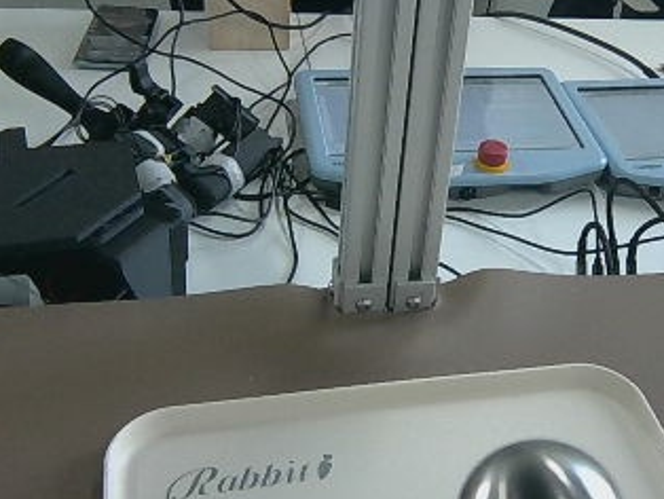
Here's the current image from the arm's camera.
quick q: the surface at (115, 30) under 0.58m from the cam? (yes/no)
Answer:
no
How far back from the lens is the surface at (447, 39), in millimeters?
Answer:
533mm
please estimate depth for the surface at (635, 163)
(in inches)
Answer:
37.7in
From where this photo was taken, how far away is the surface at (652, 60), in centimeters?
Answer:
122.9cm
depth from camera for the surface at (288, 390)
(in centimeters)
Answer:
58.6cm
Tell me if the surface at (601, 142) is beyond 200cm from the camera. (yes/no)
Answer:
no
